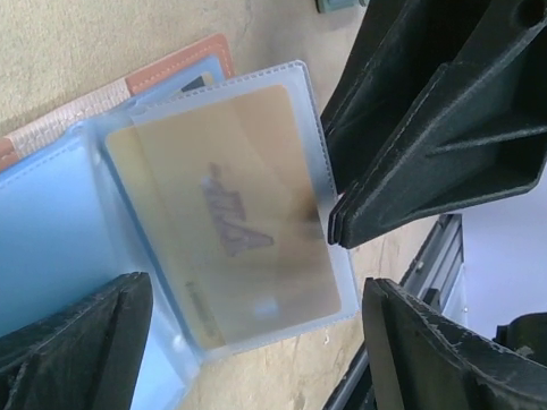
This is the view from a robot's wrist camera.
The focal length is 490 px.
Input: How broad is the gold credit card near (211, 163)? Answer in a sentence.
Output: It measures about 2.1 inches.
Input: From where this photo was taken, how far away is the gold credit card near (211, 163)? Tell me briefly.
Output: 5.7 inches or so.
